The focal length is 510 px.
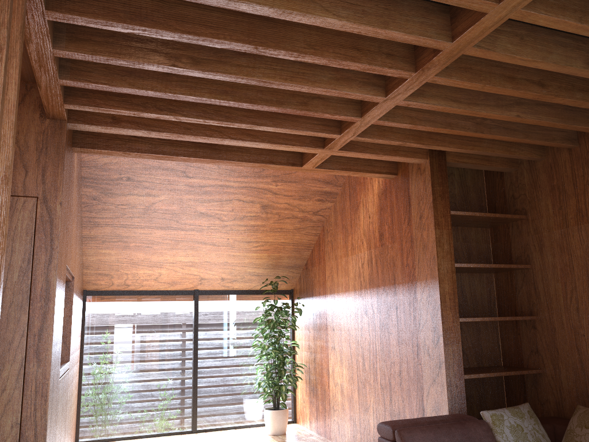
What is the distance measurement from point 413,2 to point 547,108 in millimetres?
1402

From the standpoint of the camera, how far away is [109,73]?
2451mm

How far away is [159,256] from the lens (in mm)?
5293

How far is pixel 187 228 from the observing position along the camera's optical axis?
5.06 m

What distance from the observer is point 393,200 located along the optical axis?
4.13 meters

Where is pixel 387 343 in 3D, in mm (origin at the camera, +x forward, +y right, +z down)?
(4110, 686, 966)

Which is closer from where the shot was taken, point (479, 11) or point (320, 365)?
point (479, 11)

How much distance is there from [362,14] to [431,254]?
2024 mm

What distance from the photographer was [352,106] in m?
2.90

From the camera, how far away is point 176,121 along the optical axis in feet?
10.1

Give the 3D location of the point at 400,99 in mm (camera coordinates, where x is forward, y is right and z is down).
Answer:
(2676, 510, -651)

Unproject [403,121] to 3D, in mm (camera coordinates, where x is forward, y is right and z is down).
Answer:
(3008, 593, -606)

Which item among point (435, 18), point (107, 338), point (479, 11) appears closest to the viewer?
point (479, 11)

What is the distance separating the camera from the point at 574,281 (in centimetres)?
347

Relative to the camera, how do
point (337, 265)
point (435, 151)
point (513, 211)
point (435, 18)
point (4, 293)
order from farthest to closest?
1. point (337, 265)
2. point (513, 211)
3. point (435, 151)
4. point (4, 293)
5. point (435, 18)

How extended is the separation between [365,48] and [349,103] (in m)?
0.59

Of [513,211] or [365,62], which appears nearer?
[365,62]

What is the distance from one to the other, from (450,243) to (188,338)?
3.38 metres

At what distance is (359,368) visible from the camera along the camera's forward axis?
4561 millimetres

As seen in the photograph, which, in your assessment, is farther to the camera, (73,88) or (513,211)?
(513,211)

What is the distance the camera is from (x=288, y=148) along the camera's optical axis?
338 cm

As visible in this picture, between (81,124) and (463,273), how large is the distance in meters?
2.97

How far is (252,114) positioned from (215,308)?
3448 millimetres
